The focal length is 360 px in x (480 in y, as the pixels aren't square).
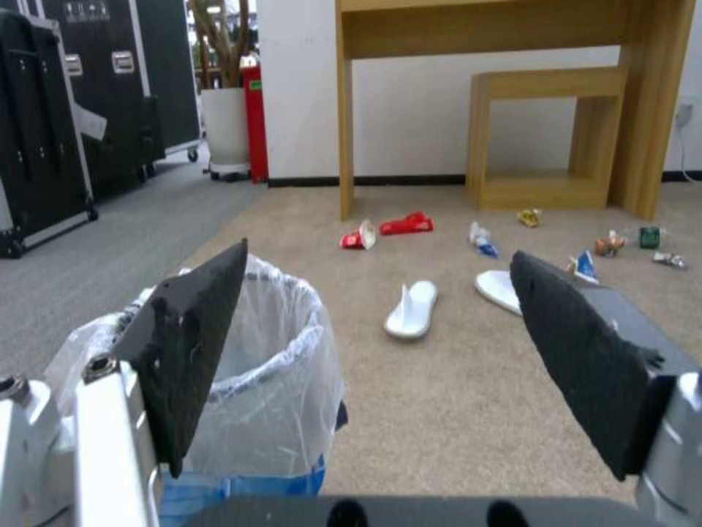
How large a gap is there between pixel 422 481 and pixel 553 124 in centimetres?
200.5

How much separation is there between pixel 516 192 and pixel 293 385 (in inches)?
63.85

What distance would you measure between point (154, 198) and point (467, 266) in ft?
6.390

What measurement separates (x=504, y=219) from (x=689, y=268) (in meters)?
0.628

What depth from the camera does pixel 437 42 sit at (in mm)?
1740

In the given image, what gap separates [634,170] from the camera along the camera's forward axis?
5.150ft

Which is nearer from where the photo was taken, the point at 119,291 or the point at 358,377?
the point at 358,377

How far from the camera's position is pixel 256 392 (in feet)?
1.078

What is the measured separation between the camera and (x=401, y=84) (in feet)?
6.818

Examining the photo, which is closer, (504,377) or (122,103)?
(504,377)

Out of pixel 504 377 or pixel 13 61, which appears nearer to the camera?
pixel 504 377

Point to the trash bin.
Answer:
[267, 366]

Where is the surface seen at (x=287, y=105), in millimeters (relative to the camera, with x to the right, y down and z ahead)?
(-390, -737, 2163)

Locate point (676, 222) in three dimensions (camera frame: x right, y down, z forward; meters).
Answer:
(1.374, -0.139, 1.479)

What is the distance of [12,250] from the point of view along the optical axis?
1.424m

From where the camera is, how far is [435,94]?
206.7cm

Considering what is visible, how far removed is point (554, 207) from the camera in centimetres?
167.4

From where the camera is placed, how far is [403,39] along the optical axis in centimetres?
174.7
